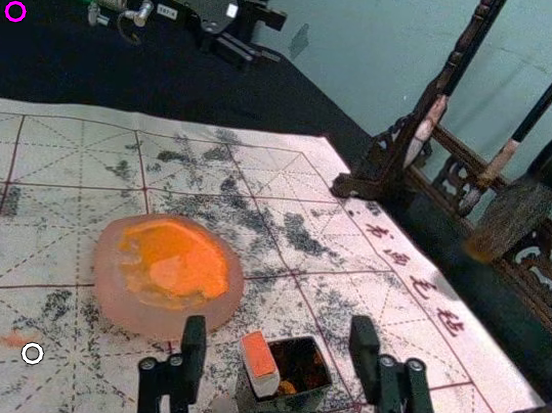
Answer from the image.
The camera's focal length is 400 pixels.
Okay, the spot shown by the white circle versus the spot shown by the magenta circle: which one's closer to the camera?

spot shown by the white circle

